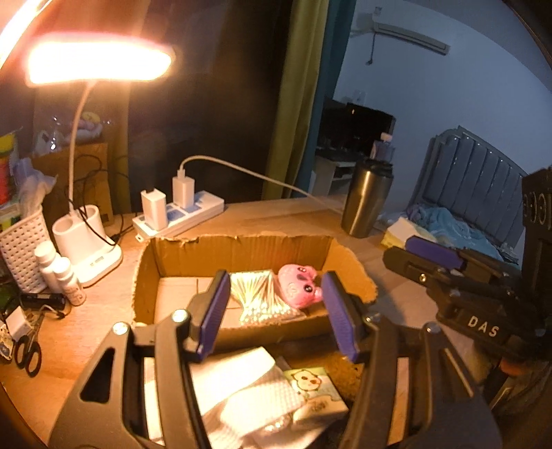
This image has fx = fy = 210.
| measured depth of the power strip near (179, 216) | 35.4 cm |
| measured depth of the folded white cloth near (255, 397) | 12.1 cm |
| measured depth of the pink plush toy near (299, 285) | 25.3 cm |
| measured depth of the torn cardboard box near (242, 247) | 27.1 cm |
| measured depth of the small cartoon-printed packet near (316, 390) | 13.8 cm |
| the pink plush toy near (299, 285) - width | 4.8 cm |
